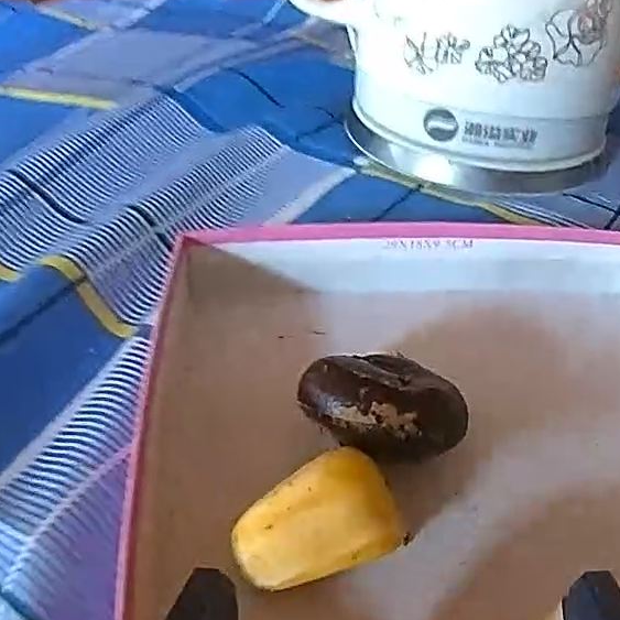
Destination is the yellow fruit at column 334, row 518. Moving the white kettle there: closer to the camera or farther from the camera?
closer
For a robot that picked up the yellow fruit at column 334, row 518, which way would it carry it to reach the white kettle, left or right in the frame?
right
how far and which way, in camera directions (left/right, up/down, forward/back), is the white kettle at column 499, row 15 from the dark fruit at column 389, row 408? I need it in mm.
48 mm right, 178 mm up, 91 mm forward
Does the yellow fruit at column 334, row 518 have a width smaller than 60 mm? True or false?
true
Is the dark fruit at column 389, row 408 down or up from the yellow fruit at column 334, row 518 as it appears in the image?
up
